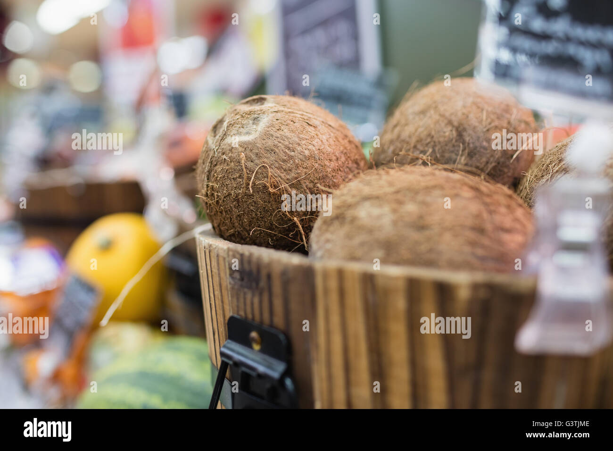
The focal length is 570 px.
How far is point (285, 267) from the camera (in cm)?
30.7
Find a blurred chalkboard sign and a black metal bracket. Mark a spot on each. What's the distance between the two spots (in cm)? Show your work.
Blurred chalkboard sign: pixel (73, 313), depth ≈ 75.4 cm
Black metal bracket: pixel (255, 367), depth ≈ 32.7 cm
Difference in the image plane ≈ 28.1 cm
Depth difference = 75.4 - 32.7 = 42.7 cm
Straight-line distance = √(difference in the image plane² + depth difference²) = √(28.1² + 42.7²) = 51.1 cm
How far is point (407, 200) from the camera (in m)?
0.32
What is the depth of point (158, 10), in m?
1.45
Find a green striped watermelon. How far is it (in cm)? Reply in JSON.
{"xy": [155, 378], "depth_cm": 62.4}
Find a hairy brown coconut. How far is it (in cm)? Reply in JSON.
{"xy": [424, 221], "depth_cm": 30.7}
